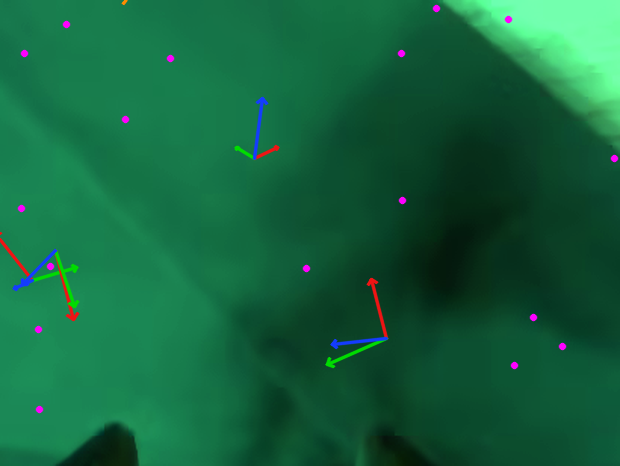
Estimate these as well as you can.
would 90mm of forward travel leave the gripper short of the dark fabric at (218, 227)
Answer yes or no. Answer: No.
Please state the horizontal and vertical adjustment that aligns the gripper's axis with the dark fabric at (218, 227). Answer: Left by 7mm / up by 28mm.
